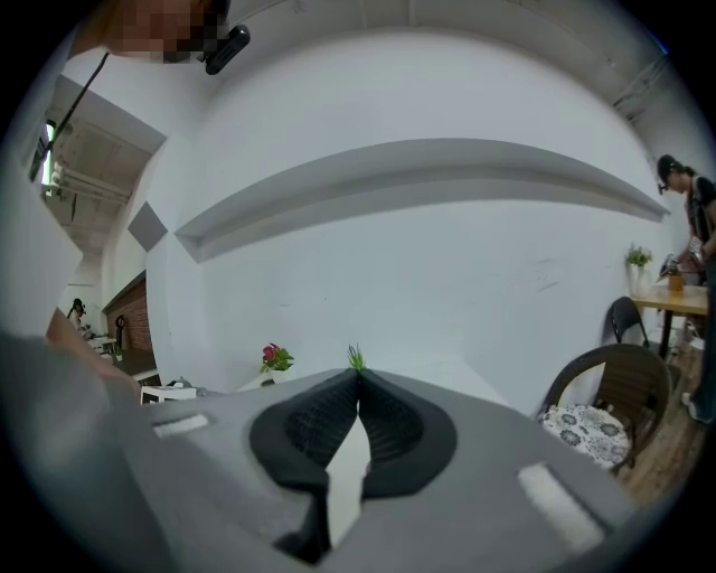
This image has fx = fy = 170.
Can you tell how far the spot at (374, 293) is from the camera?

58.5cm.

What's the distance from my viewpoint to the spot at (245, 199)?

56.3cm.

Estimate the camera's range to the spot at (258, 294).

65.8cm.

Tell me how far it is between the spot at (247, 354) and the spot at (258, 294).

29.1cm.

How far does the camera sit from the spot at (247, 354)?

66.6cm.

